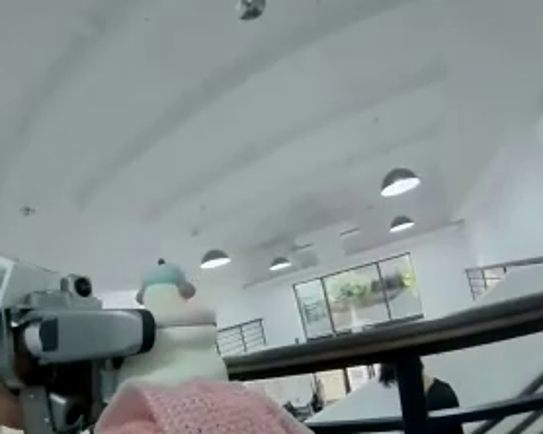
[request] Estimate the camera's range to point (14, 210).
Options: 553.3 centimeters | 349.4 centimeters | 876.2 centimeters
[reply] 349.4 centimeters
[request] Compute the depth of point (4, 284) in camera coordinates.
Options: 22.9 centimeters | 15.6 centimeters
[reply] 15.6 centimeters
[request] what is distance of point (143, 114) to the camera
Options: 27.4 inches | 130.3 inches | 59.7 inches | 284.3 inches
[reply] 130.3 inches
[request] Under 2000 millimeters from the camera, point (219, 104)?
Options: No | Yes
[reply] No
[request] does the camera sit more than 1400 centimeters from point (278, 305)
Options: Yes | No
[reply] No
